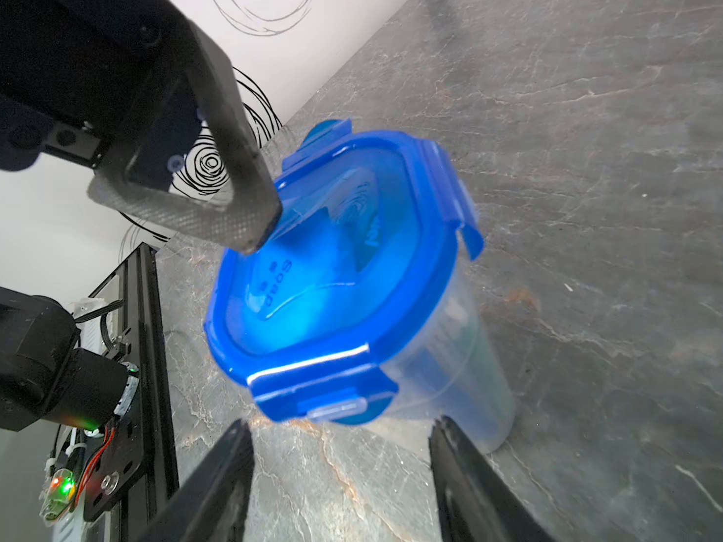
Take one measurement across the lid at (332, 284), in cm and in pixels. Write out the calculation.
True size ≈ 8.2 cm
Edge pixels: (259, 407), (420, 139)
Size in pixels = sqrt((420 - 259)^2 + (407 - 139)^2) = 313 px
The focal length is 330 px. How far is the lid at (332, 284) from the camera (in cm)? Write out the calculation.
Distance = focal length * true size / size in pixels = 330 * 8.2 / 313 = 8.6 cm
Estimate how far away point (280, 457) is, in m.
0.229
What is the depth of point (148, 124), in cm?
11.0
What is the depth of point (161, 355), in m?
0.383
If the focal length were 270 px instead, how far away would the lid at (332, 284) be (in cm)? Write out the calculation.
Distance = focal length * true size / size in pixels = 270 * 8.2 / 313 = 7.1 cm
